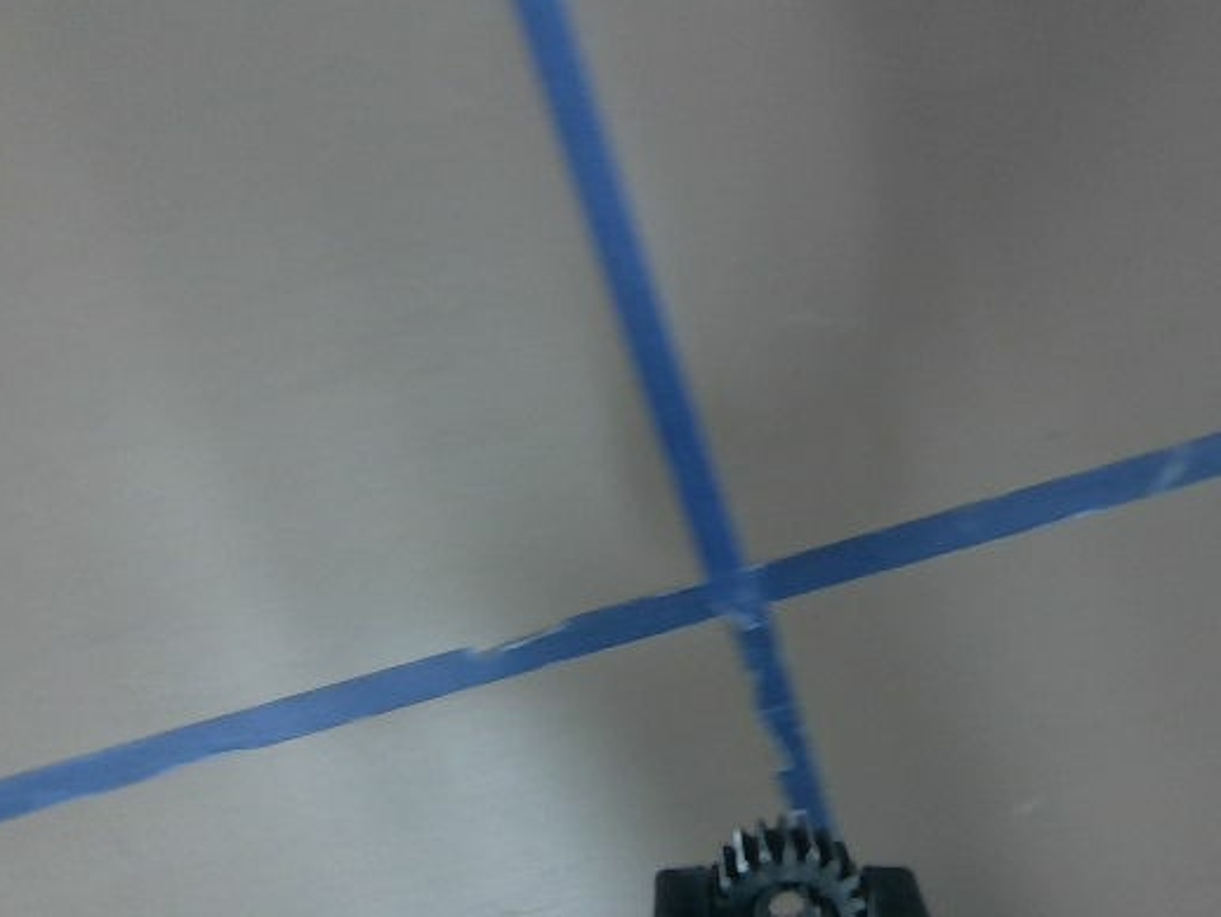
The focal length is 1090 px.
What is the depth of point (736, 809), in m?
0.268
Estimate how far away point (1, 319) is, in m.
0.232
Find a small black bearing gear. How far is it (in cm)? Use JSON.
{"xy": [790, 904], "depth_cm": 14.9}
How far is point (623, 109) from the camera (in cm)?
22.7
